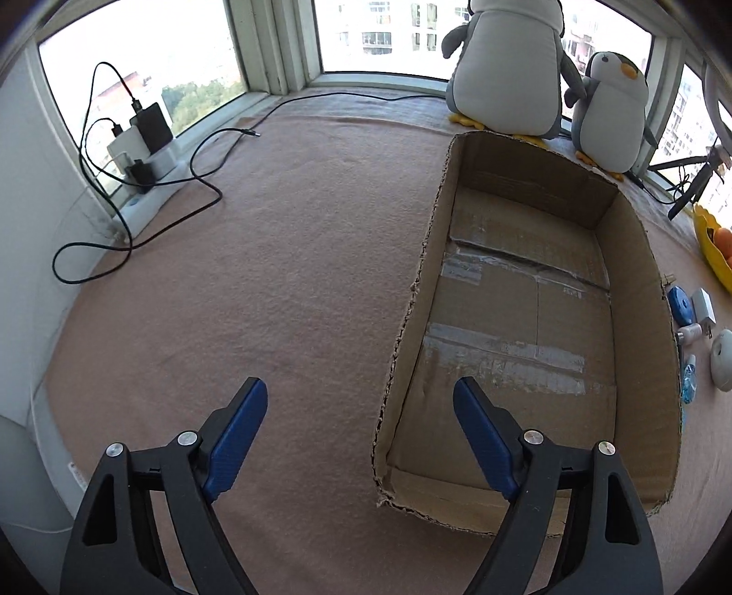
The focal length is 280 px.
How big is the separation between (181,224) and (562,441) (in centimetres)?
37.3

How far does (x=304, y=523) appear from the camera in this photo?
0.117 metres

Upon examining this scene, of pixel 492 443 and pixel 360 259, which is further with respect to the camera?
pixel 360 259

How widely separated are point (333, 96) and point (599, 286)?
49.7 cm

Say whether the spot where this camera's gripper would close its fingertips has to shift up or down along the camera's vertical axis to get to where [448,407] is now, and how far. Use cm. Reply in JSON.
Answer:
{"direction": "down", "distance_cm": 2.2}

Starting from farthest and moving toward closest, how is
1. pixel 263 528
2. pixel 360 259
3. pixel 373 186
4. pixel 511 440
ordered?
pixel 373 186
pixel 360 259
pixel 263 528
pixel 511 440

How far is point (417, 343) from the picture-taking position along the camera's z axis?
0.145m

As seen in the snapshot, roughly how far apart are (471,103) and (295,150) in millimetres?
253

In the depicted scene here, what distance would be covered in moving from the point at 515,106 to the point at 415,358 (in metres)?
0.369

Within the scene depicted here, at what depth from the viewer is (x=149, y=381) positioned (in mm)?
161

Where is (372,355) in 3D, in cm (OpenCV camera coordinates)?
(0.7, 3.0, 16.6)

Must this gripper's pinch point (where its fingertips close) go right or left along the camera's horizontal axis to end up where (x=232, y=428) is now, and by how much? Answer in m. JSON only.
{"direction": "left", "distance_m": 0.042}

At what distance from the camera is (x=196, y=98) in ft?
1.061

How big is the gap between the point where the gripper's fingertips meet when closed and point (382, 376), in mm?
32

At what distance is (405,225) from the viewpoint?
0.715 ft

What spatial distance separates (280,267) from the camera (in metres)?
0.204

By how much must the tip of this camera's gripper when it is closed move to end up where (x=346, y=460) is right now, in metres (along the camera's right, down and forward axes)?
(-0.008, 0.049, 0.005)

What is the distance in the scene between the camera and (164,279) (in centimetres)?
20.9

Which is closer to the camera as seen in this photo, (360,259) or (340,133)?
(360,259)

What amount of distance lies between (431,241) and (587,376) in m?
0.141

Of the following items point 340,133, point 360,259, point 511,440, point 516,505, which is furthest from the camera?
point 340,133

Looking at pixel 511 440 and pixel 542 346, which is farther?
pixel 542 346

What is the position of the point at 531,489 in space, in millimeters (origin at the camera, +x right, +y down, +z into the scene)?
(44, 47, 51)

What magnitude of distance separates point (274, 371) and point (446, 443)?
10.9cm

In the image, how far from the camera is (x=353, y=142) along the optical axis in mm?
297

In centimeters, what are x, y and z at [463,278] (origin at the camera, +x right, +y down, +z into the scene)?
(7.0, -1.8, 18.5)

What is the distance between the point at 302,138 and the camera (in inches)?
12.32
